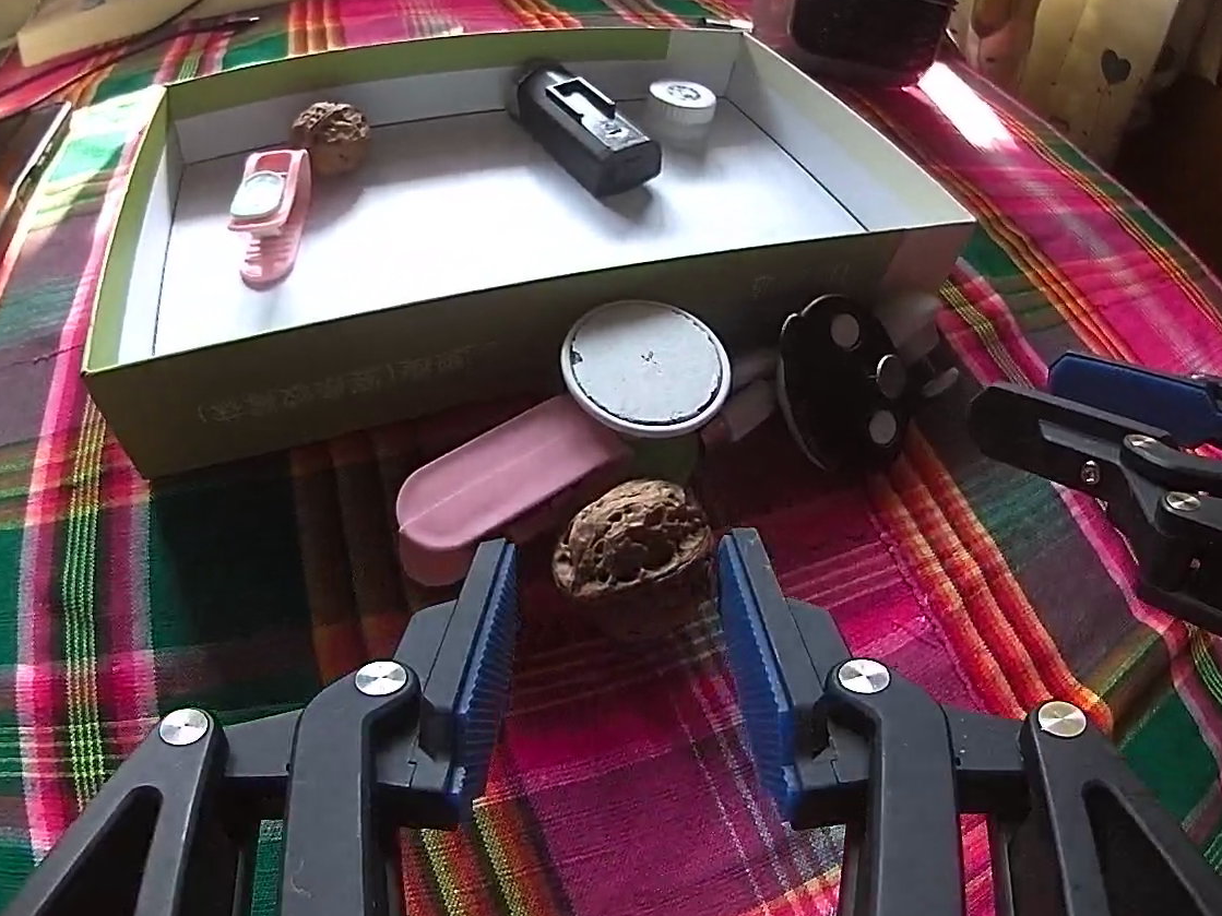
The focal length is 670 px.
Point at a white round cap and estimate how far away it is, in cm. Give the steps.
Pixel: (647, 367)
Edge pixels: (561, 369), (730, 369)
Span in the image = 730 − 561 = 169 px
Physical span ≈ 3.4 cm
Distance from the camera = focal length × physical span / span in the image = 670 × 3.4 / 169 = 13.5 cm
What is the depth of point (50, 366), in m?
0.141
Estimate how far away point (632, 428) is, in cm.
12.2
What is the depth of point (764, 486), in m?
0.154
